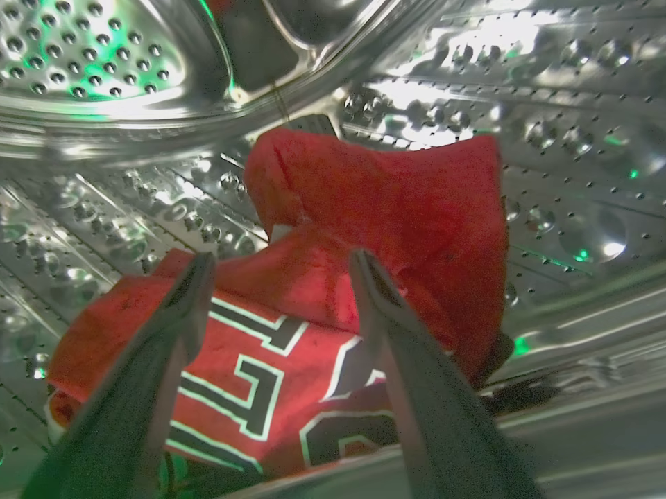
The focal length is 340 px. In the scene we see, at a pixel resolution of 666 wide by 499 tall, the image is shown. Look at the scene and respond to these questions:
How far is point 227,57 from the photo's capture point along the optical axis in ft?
0.888

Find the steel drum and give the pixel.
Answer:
(21, 208)

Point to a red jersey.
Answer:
(264,360)

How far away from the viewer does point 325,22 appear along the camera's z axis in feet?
0.925

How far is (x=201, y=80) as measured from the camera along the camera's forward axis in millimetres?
272

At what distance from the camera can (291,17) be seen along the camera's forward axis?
10.59 inches

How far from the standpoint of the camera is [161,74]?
0.254m
